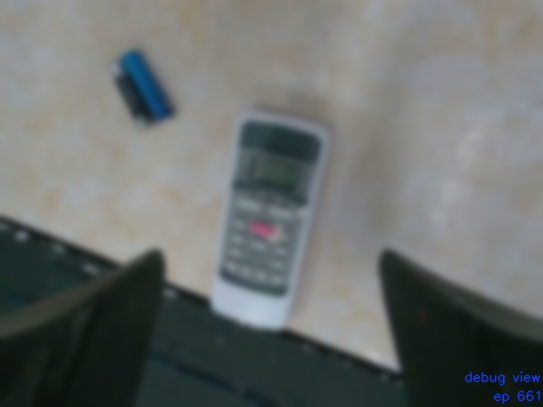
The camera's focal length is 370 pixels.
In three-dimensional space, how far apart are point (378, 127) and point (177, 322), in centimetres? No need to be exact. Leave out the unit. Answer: 20
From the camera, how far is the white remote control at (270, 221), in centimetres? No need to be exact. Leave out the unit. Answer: 21
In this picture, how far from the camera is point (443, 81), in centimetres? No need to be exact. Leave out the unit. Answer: 19
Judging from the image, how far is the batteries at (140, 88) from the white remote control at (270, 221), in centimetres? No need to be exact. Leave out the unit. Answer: 11
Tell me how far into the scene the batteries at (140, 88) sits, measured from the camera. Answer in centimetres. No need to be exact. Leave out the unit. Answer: 22
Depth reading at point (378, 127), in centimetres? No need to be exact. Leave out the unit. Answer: 20
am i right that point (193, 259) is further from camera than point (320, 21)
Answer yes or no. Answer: Yes.
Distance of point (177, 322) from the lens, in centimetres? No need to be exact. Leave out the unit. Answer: 27
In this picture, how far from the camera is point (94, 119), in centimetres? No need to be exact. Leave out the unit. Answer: 24
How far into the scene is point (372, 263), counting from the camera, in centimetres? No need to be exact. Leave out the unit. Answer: 22
